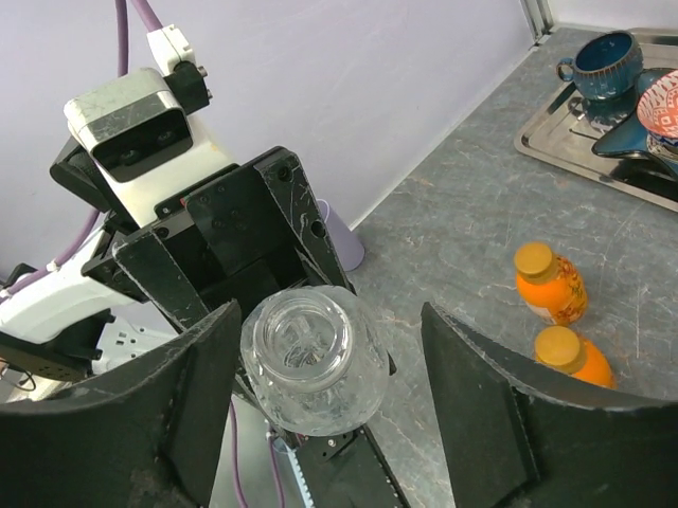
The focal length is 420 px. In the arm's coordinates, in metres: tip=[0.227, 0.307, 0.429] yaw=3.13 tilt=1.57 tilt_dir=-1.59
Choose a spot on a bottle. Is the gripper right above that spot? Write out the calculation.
Bottle: pixel (549, 283)
Where the gripper would land: (331, 312)
Offset right in the image ≈ 0.058 m
Offset up in the image ≈ 0.177 m
Image right, in the arm's axes = (cos(yaw), sin(yaw)) = (cos(3.13), sin(3.13)) = (-1.000, 0.012)
Image up, in the arm's axes = (-sin(yaw), cos(yaw)) = (-0.012, -1.000)
Move = offset right × image right + offset up × image up = 0.058 × (-1.000, 0.012) + 0.177 × (-0.012, -1.000) = (-0.060, -0.176) m
Goal = tip + move = (0.227, 0.307) + (-0.060, -0.176) = (0.167, 0.131) m
Length of the move = √((-0.060)² + (-0.176)²) = 0.186 m
Lined up (within 0.02 m)? 0.186 ≥ 0.02, so no
